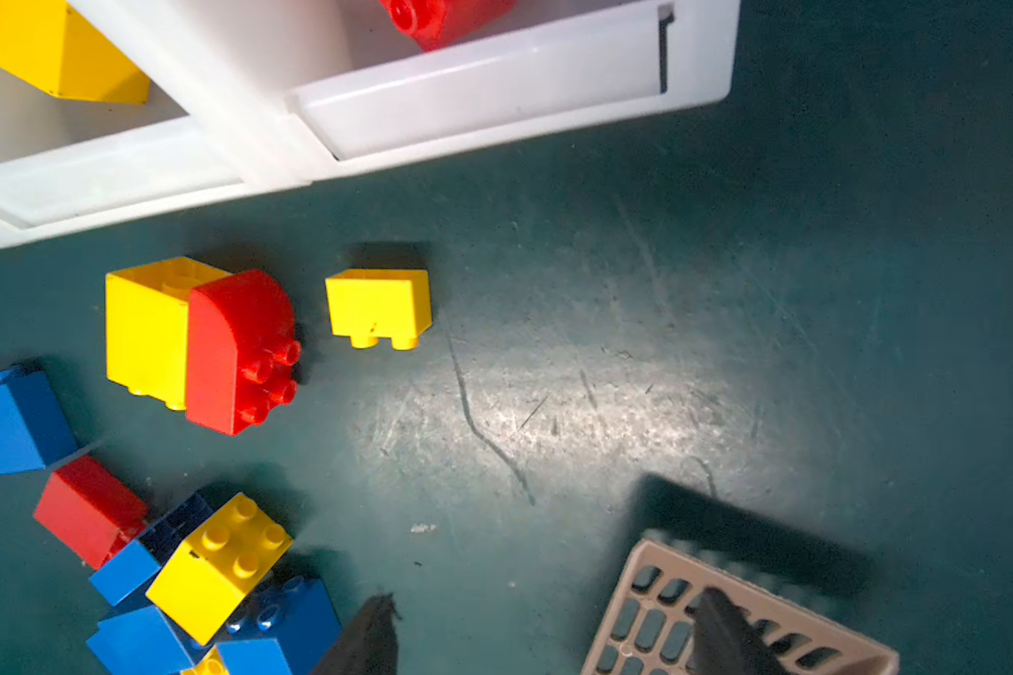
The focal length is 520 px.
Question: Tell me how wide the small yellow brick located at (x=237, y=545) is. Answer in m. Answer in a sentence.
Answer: Edge to edge, the small yellow brick located at (x=237, y=545) spans 0.031 m.

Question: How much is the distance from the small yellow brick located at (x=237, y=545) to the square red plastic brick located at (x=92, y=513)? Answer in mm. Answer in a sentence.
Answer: The small yellow brick located at (x=237, y=545) and the square red plastic brick located at (x=92, y=513) are 78 mm apart.

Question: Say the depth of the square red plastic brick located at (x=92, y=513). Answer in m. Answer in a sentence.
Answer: From the lens, the square red plastic brick located at (x=92, y=513) is about 0.232 m away.

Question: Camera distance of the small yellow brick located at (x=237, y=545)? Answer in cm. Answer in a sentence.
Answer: The range from the camera to the small yellow brick located at (x=237, y=545) is 21.3 cm.

